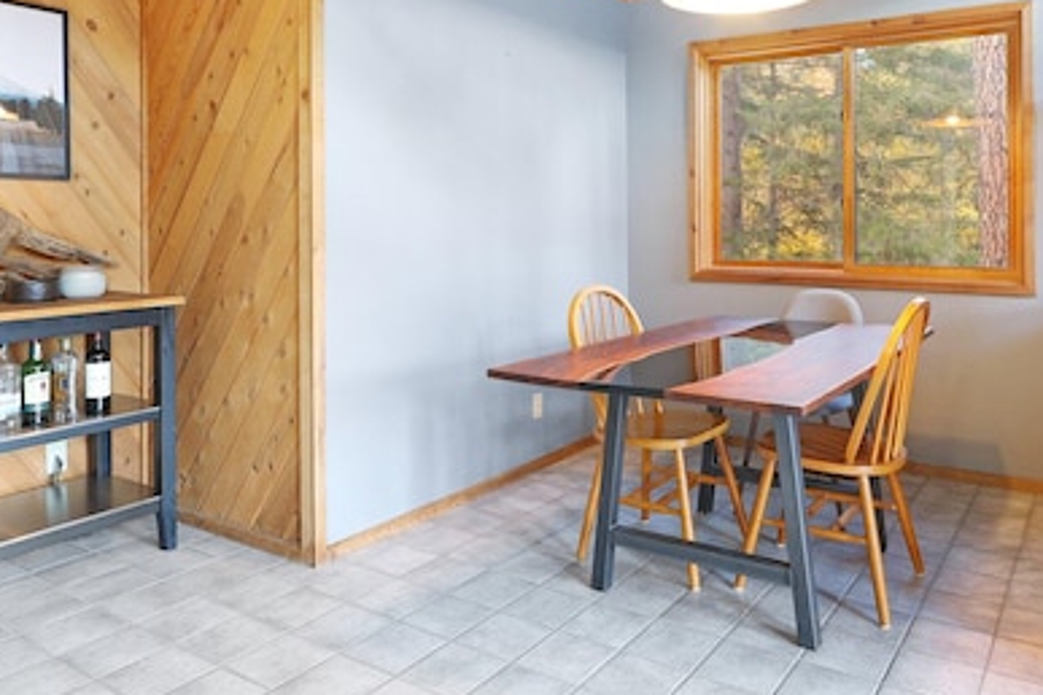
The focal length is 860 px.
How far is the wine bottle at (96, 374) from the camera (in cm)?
294.9
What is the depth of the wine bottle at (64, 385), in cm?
295.1
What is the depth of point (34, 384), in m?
2.76
